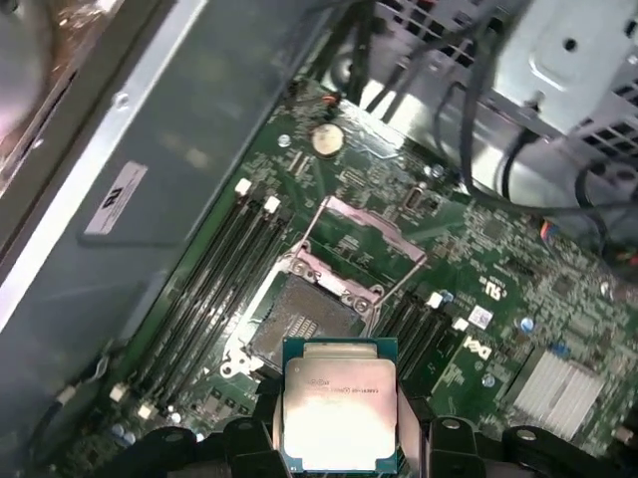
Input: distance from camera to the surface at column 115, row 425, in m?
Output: roughly 0.249 meters
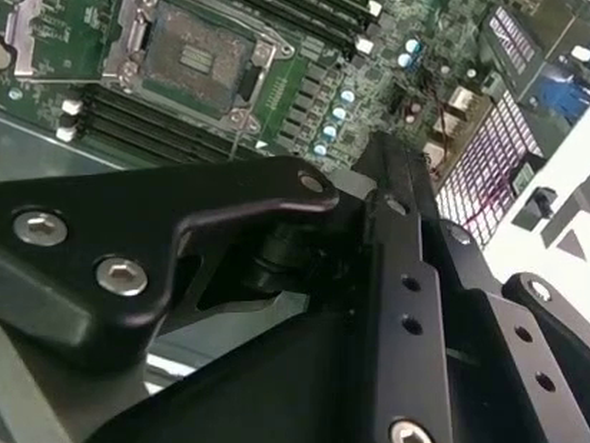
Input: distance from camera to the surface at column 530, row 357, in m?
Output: roughly 0.084 meters
